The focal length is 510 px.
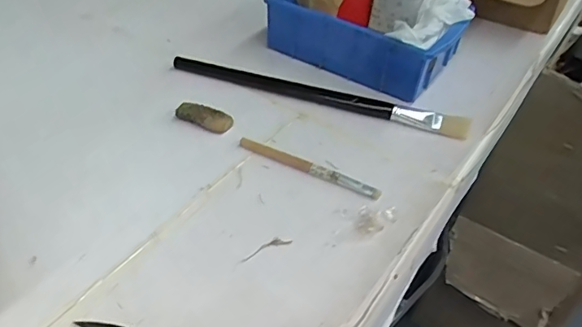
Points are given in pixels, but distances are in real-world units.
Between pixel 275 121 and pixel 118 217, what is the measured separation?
16.9 centimetres

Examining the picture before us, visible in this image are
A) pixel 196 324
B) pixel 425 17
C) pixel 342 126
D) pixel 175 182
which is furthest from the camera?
pixel 425 17

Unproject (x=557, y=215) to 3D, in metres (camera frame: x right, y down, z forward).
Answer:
(0.426, 0.083, 0.824)

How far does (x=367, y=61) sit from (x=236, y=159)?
0.177 meters

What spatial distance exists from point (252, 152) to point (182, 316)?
166 millimetres

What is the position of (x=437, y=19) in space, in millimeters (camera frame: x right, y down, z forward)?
(149, -146, 523)

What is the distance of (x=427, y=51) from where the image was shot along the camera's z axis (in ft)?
1.590

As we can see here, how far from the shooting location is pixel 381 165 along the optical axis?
0.444m

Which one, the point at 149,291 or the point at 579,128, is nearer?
the point at 149,291

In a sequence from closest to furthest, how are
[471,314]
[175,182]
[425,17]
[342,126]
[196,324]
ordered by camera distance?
[196,324]
[175,182]
[342,126]
[425,17]
[471,314]

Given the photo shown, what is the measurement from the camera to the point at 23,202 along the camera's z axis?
385 mm

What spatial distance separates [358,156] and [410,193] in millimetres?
57

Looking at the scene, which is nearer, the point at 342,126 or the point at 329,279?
the point at 329,279

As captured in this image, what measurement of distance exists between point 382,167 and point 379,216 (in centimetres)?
5.8

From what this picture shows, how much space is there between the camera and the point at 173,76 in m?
0.526

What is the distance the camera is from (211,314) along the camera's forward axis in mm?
334

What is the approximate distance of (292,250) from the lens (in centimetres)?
36.9

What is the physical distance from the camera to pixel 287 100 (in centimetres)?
50.8

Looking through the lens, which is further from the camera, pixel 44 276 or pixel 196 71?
pixel 196 71

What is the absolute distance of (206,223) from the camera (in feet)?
1.280

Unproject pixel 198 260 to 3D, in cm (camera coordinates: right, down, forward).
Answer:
(-6.6, 6.9, 36.6)

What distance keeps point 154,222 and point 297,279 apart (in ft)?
0.394

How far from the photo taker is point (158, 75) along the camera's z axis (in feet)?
1.715
